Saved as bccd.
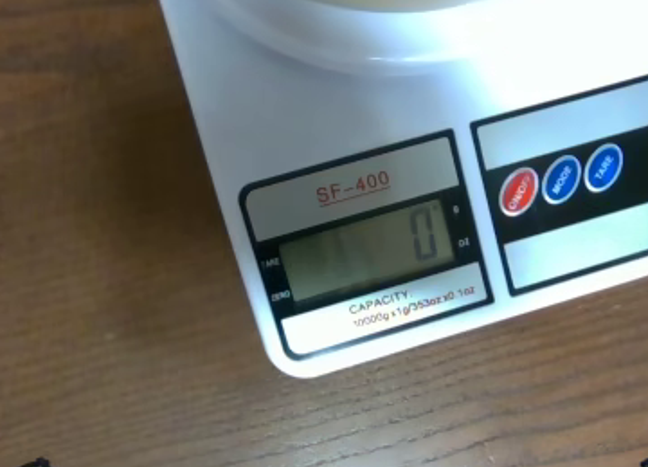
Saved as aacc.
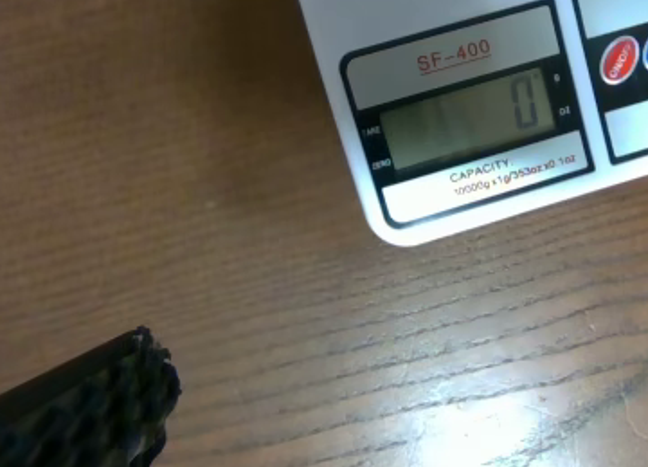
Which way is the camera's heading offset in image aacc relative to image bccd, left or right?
left
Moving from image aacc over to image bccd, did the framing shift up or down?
up
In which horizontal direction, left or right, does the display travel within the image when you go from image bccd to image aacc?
right
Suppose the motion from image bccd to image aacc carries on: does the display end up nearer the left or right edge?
right
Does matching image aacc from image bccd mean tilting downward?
yes
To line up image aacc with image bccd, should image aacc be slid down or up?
down
